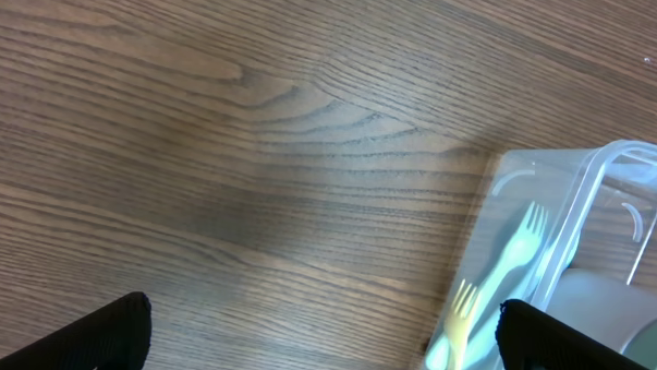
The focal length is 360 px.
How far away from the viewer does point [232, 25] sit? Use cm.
Roughly 23.6 cm.

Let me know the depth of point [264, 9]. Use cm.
About 23.7 cm from the camera.

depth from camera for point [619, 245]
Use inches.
The depth is 12.0 in.

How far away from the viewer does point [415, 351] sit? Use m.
Its depth is about 0.296 m.

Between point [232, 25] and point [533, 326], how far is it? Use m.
0.236 m

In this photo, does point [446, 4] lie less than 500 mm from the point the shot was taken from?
yes

